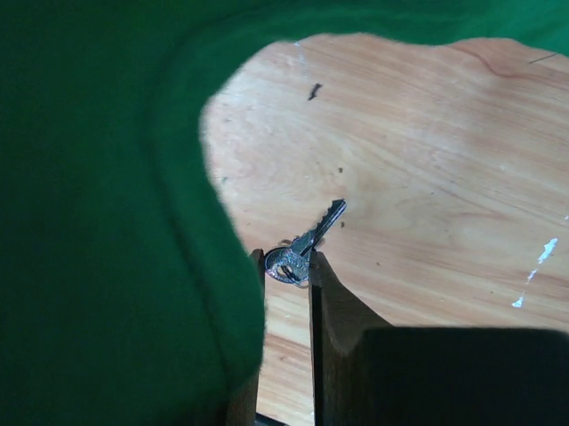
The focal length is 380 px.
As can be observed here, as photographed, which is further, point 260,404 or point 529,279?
point 260,404

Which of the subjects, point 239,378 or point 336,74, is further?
point 336,74

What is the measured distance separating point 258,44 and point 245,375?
0.154m

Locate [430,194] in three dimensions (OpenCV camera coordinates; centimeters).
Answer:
(7.3, -0.9, 18.7)

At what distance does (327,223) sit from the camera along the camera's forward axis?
201 mm

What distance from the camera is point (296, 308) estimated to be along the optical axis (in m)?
0.228

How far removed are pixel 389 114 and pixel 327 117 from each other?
0.098 ft

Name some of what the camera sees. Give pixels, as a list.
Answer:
- key [324, 225]

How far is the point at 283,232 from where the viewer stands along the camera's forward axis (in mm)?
214

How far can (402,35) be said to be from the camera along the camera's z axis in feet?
0.545

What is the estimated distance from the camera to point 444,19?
0.520ft

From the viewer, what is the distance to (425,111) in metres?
0.175

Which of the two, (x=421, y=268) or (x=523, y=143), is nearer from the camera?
(x=523, y=143)

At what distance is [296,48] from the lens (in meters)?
0.179

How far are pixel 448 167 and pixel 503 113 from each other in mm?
34

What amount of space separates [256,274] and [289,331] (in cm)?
13.3

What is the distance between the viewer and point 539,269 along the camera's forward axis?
0.611 feet

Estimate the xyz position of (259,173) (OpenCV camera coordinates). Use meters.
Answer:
(-0.013, -0.021, 0.205)
